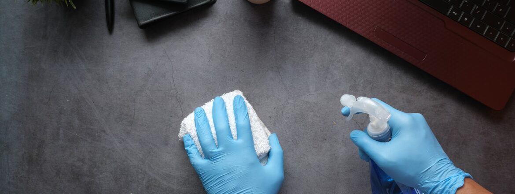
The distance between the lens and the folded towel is 59.3cm.
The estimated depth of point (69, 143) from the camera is 63.1cm.
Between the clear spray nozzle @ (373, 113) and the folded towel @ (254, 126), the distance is 17.2cm.
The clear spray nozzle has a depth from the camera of 50.6cm.
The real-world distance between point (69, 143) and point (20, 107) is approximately 9.4cm.
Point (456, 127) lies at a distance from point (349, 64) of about 19.0cm.
